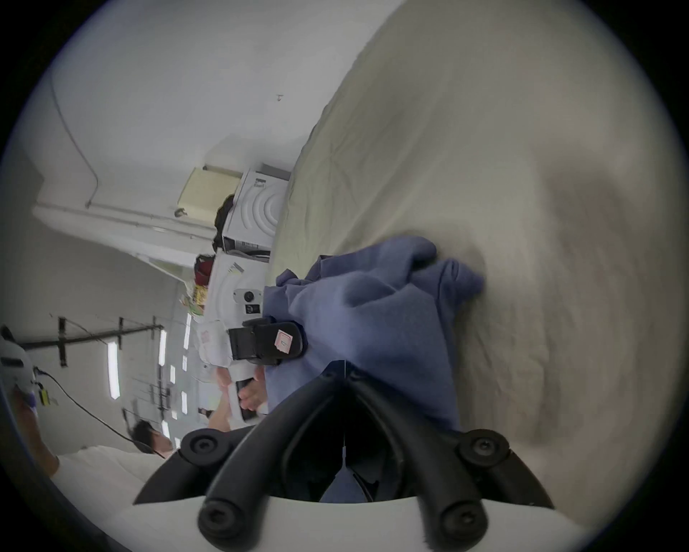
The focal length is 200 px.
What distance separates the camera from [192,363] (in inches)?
84.18

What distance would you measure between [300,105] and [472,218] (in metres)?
1.32

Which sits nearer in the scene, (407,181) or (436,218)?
(436,218)

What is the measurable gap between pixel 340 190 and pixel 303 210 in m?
0.26

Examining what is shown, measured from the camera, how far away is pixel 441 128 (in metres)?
0.14

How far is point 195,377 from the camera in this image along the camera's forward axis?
2.14m

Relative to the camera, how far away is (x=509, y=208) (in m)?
0.09

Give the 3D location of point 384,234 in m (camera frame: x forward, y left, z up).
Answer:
(0.198, -0.039, 0.041)

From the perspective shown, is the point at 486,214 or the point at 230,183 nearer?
the point at 486,214

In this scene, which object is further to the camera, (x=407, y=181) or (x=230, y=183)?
(x=230, y=183)

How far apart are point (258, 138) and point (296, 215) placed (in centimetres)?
111.0

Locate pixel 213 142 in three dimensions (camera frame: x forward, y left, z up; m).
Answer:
(1.222, 1.084, 1.105)

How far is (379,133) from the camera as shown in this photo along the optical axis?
24.4 centimetres

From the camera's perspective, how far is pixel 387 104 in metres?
0.24

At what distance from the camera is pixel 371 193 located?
0.23 m

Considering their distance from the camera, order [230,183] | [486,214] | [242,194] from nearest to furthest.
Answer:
[486,214] < [242,194] < [230,183]

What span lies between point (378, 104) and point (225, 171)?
1.61 meters

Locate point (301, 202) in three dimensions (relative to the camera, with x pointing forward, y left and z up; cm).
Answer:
(61.1, 13.5, 23.4)

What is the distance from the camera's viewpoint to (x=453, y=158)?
0.421ft

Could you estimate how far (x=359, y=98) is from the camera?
374mm

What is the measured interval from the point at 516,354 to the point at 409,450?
0.08 m

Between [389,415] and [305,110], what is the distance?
4.649 feet

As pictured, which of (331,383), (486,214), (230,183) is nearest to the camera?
(331,383)
